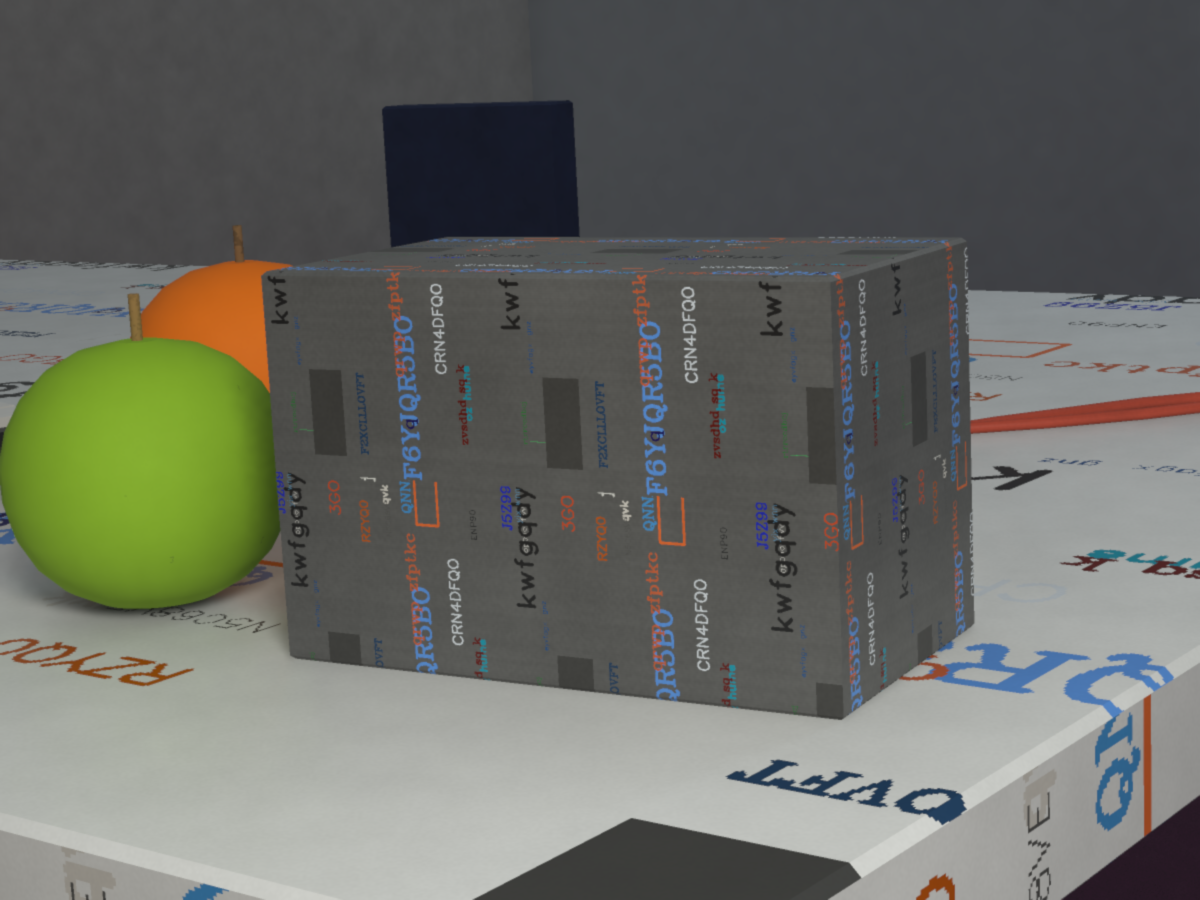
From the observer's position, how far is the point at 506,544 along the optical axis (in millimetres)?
424

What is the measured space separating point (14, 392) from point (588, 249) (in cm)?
43.9

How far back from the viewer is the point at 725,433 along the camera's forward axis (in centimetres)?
39.7

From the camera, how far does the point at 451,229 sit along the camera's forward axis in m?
3.387

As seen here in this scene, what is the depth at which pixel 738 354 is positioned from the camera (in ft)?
1.289

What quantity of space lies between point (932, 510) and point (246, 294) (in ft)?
0.806

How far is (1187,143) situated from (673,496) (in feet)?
13.706

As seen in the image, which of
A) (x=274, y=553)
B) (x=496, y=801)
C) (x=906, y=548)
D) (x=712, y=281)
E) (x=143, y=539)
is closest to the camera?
(x=496, y=801)

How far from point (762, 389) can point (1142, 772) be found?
0.099 m

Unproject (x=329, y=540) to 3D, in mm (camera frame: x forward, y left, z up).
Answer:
(444, 53, -18)

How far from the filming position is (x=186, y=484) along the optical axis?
47.3 cm

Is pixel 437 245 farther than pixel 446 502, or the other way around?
pixel 437 245

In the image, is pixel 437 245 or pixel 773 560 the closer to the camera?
pixel 773 560

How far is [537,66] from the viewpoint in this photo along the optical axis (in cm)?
533.1

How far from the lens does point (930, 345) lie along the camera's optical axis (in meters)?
0.424

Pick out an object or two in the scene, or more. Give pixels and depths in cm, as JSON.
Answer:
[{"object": "box", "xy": [628, 462], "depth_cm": 40.7}]

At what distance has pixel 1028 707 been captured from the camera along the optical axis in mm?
399

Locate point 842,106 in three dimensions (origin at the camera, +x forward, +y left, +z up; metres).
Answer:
(4.842, -0.516, 0.731)
